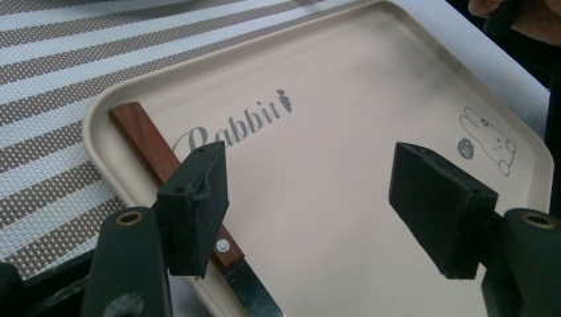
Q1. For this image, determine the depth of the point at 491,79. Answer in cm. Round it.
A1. It's roughly 39 cm from the lens.

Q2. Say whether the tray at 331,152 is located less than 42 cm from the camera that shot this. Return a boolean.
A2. true

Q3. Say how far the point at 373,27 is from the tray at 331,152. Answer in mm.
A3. approx 203 mm

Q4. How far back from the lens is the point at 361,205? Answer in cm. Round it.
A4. Estimated at 19 cm.

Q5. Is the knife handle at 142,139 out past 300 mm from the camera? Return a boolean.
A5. false

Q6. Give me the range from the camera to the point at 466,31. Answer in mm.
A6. 447 mm.

